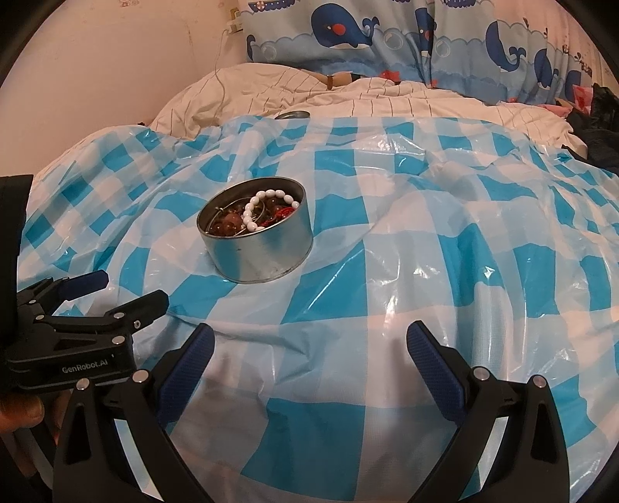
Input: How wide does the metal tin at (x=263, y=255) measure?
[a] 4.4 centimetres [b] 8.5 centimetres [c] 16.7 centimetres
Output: b
